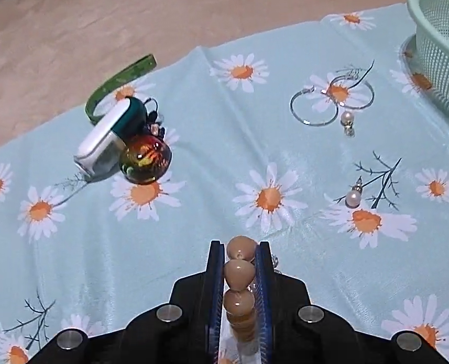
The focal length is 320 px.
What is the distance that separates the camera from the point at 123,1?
48.9 cm

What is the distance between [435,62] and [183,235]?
276mm

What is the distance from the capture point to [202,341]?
6.7cm

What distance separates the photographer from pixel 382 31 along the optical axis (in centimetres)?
33.8

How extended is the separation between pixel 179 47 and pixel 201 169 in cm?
18.2

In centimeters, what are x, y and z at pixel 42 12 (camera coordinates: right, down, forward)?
(-42.1, -38.1, 57.9)

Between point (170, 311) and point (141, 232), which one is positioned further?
point (141, 232)

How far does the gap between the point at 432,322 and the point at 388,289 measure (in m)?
0.04

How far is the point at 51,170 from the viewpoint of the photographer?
287 mm

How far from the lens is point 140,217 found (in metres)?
0.25

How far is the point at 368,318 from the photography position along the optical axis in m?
0.18

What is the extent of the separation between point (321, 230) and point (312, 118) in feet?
0.35

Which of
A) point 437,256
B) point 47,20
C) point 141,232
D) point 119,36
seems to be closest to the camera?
point 437,256

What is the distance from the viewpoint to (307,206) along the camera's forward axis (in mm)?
231

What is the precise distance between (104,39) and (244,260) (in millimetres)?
422

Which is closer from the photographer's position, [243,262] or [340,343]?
[340,343]

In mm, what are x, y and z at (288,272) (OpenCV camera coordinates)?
(42, 60, 204)

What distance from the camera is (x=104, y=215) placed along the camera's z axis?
251 mm

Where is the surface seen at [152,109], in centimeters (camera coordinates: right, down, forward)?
(-7.2, -7.2, 31.2)

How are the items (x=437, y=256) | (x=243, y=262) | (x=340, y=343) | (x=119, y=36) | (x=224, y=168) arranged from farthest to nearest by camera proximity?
(x=119, y=36) → (x=224, y=168) → (x=437, y=256) → (x=243, y=262) → (x=340, y=343)

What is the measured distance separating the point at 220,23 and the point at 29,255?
34.0cm

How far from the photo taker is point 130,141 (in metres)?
0.27

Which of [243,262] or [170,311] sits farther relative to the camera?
[243,262]
